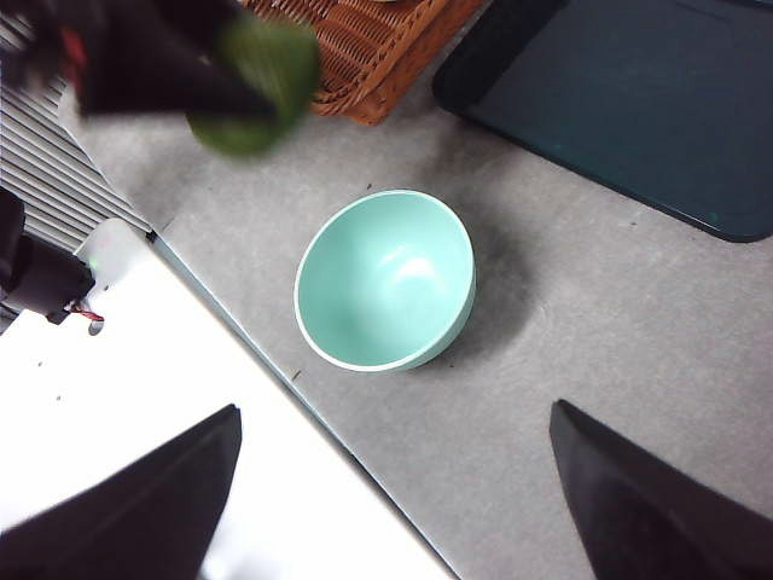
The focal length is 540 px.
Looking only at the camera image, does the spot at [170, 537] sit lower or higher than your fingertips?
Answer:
Lower
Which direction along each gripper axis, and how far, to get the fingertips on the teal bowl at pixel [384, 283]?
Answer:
0.9 cm to the left, 6.5 cm down, 26.0 cm forward
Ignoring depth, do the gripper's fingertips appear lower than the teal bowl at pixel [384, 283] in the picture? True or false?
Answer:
True
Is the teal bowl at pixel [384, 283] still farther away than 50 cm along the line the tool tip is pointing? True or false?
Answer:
False
